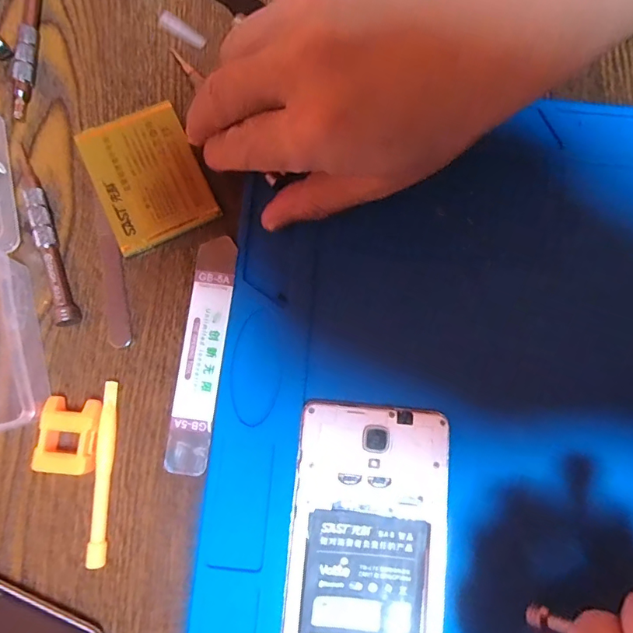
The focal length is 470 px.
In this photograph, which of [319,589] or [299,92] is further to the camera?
[319,589]

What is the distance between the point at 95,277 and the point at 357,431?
0.155m

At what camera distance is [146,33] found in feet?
0.894

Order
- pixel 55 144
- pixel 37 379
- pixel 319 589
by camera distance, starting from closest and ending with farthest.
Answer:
pixel 319 589 → pixel 37 379 → pixel 55 144

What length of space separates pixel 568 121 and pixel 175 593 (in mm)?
313

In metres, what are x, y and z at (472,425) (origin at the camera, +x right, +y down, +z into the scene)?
(0.077, 0.054, 0.233)

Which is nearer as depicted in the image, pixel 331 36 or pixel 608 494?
pixel 331 36

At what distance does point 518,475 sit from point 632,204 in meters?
0.156

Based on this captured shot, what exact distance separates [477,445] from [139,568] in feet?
0.557

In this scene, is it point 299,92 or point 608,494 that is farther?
point 608,494

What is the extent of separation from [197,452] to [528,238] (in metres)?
0.201

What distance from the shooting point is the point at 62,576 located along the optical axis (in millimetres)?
220

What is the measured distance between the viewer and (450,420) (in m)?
0.233

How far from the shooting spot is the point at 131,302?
24.3 centimetres

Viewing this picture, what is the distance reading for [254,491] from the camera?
226mm

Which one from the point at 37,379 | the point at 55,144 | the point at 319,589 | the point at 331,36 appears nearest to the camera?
the point at 331,36

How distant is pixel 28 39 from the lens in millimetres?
263

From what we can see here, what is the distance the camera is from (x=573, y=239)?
0.821ft

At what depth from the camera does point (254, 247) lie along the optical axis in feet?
0.797

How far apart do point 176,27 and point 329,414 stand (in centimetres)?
22.9

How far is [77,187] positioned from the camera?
255mm

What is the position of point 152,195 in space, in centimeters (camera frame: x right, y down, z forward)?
(-8.6, -6.3, 24.9)

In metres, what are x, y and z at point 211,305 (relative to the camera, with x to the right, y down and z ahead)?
(-0.053, -0.006, 0.240)
